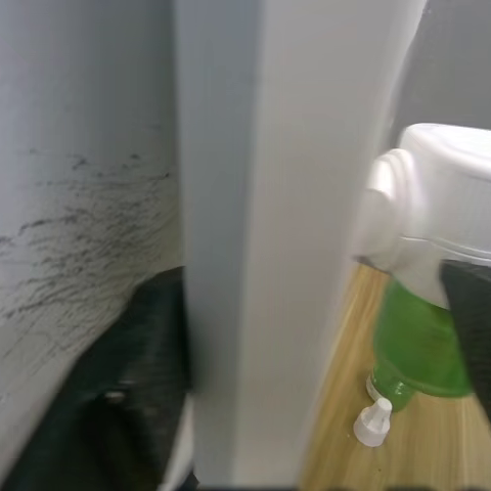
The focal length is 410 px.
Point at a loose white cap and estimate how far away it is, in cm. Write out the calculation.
Position in the image: (373, 421)
Endpoints: (363, 443), (385, 399)
Apparent size = sqrt((385 - 363)**2 + (443 - 399)**2) = 49 px
Physical size ~ 4.3 cm
Distance from the camera = focal length * physical size / apparent size = 410 * 4.3 / 49 = 36.0 cm
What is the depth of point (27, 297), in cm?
8.0
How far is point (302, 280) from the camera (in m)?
0.067
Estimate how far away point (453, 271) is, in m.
0.093
